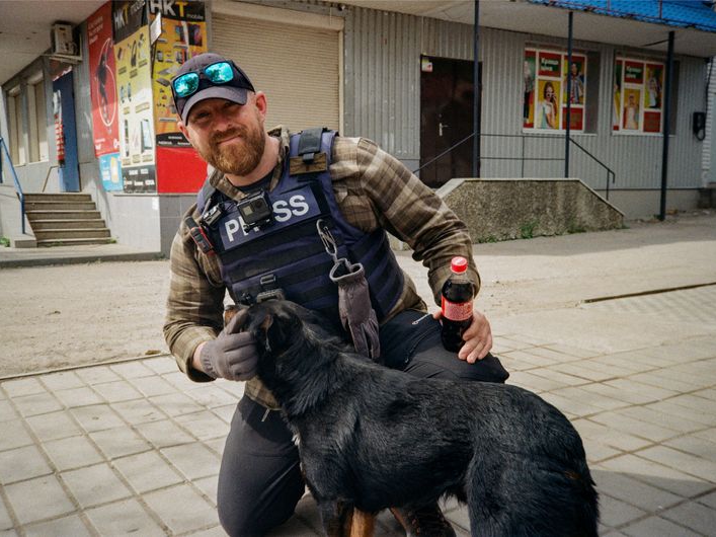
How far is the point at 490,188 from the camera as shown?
1233 centimetres

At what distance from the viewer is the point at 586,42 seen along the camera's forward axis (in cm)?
1655

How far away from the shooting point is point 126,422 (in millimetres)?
3664

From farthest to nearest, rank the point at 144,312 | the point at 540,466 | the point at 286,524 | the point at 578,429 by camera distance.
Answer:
the point at 144,312 > the point at 578,429 > the point at 286,524 > the point at 540,466

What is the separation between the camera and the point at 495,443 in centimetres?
176

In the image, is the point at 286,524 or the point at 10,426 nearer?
the point at 286,524

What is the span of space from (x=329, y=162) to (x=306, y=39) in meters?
11.3

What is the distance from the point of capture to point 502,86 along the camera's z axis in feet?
51.5

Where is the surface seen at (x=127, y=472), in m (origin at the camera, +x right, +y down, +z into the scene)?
(-1.16, 1.03, 3.03)

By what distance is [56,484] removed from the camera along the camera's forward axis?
114 inches

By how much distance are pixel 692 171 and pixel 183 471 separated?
20.4 meters

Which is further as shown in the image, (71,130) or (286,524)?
(71,130)

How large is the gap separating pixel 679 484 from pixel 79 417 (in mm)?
3354

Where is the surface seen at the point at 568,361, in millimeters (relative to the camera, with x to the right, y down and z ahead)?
(1686, 741, 4846)

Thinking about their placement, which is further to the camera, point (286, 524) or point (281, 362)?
point (286, 524)

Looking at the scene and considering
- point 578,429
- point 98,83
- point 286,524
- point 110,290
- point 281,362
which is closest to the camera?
point 281,362

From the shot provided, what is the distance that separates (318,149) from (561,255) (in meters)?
9.14

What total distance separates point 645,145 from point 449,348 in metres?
18.1

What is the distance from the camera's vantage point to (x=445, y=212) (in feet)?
9.03

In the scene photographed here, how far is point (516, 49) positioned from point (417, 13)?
10.8 ft

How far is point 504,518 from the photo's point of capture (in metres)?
1.72

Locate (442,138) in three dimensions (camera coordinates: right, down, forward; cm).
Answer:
(213, -331, 1536)

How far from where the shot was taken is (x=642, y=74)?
1777cm
